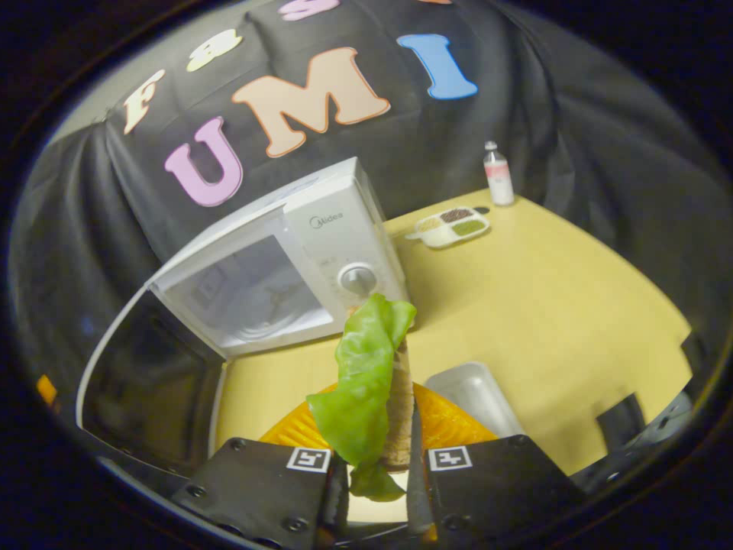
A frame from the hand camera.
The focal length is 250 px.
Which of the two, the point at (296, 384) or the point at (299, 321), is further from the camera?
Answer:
point at (299, 321)
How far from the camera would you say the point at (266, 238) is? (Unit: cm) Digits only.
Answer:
29
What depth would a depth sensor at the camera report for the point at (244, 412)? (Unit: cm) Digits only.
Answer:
34
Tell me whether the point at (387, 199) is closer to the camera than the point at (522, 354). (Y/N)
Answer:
N
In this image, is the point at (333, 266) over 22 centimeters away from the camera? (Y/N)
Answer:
Y
